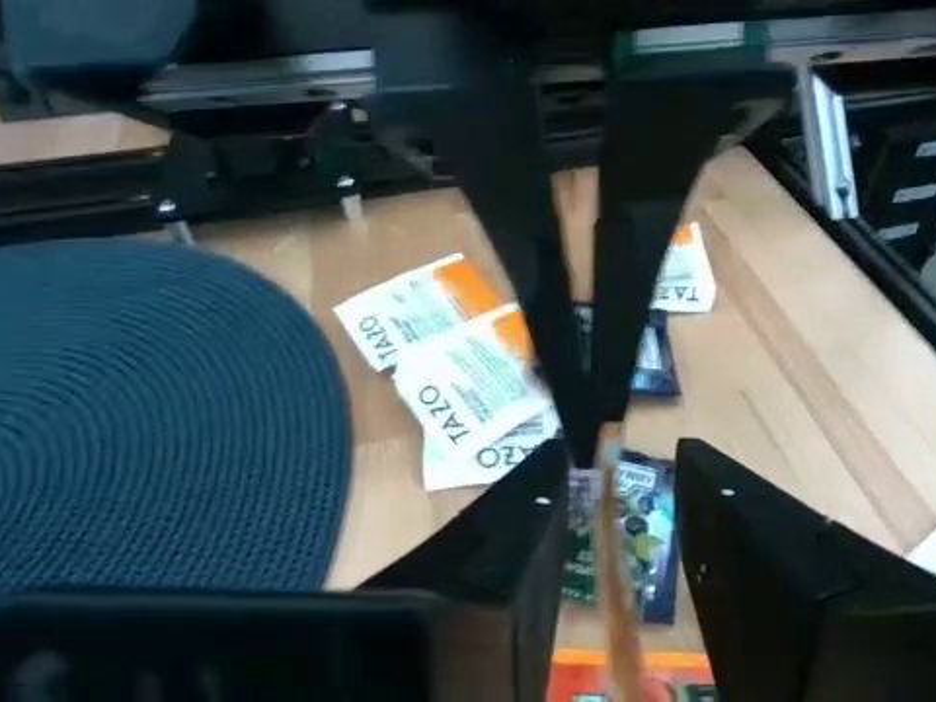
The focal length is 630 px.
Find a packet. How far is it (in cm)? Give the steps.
Position in the image: (426, 301)
Edges: (353, 341), (477, 272)
Size in the image = √((477 − 353)² + (341 − 272)²) = 142 px
Physical size ≈ 8.3 cm
Distance from the camera = focal length × physical size / size in the image = 630 × 8.3 / 142 = 36.8 cm
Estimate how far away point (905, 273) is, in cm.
37.7
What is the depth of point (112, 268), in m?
0.372
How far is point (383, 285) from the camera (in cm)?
36.7
